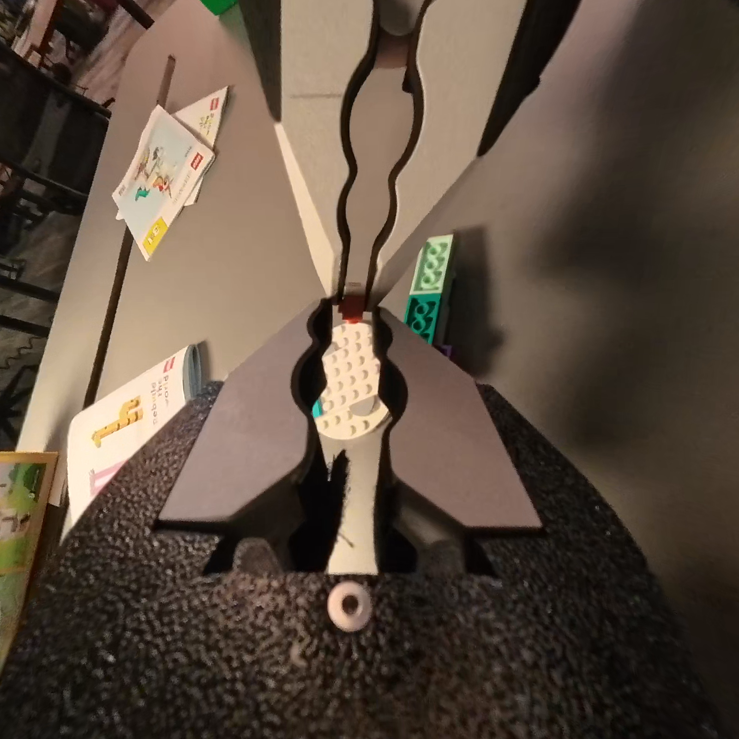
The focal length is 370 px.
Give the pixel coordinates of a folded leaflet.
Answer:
(165,188)

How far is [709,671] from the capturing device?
12.0 centimetres

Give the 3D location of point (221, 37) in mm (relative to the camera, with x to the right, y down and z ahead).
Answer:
(-167, -375, 384)

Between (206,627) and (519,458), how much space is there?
6.1 centimetres

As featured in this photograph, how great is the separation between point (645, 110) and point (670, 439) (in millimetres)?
134

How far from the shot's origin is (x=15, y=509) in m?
0.332

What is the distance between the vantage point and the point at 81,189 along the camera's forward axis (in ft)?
5.253

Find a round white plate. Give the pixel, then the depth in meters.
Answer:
(351, 389), 0.196 meters

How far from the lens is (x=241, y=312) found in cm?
26.5

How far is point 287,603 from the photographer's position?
5.1cm

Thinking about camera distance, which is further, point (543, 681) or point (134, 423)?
point (134, 423)

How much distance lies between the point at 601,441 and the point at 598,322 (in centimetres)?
4.5

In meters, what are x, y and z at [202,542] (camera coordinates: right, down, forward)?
(-0.028, 0.028, 0.061)

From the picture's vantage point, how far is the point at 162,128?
0.390m

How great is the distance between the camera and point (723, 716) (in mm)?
117

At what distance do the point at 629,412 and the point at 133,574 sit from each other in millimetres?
155

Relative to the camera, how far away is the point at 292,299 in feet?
0.790

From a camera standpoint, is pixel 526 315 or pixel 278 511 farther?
pixel 526 315

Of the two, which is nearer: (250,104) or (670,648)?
(670,648)
